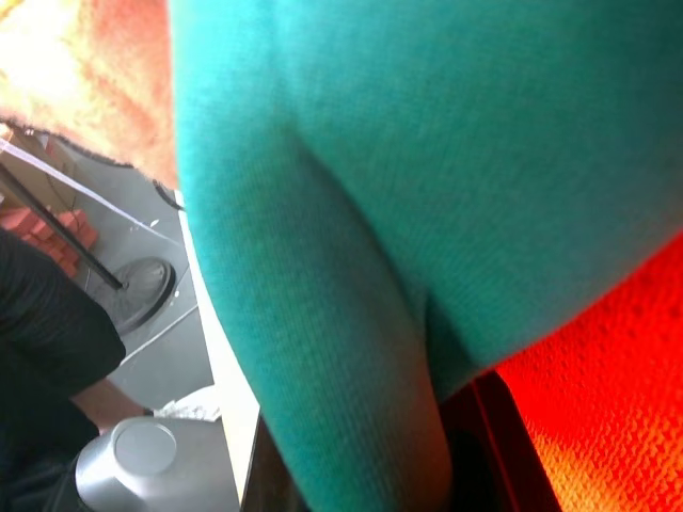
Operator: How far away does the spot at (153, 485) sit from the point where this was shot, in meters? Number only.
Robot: 0.341
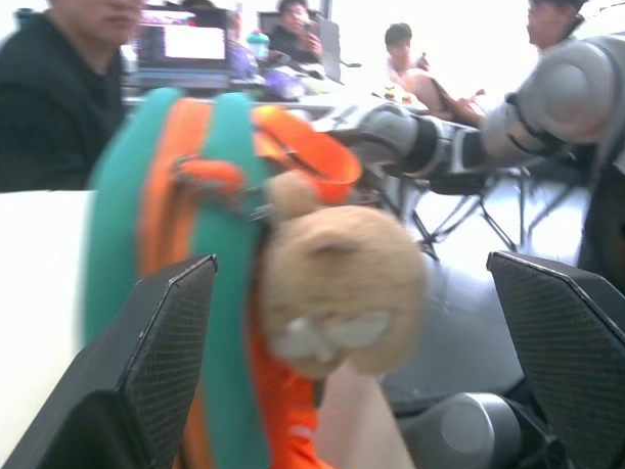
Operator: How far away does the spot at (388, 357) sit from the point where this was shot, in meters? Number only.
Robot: 0.166
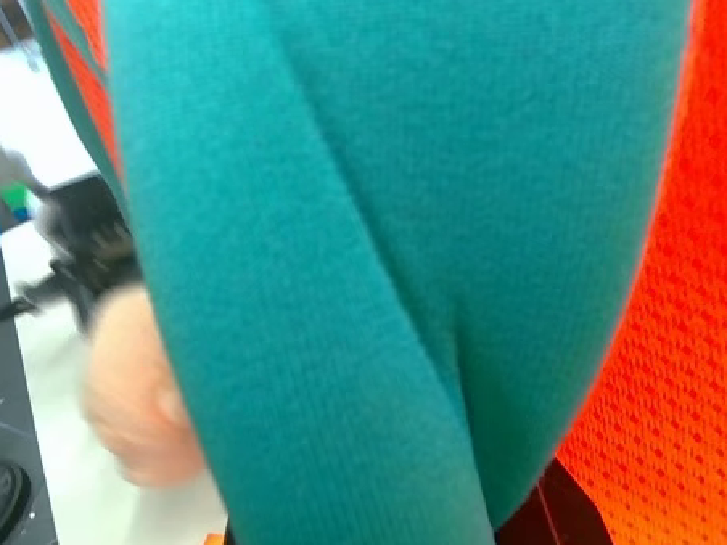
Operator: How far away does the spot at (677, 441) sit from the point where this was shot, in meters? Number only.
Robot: 0.116
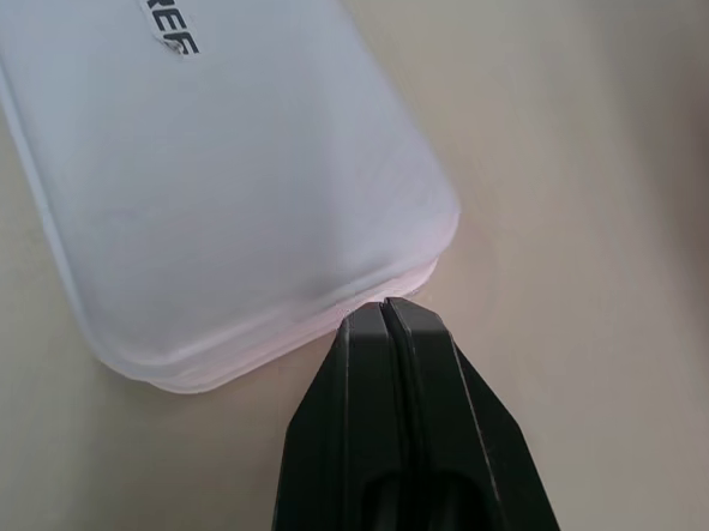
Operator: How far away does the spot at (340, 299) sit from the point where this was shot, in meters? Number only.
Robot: 0.093
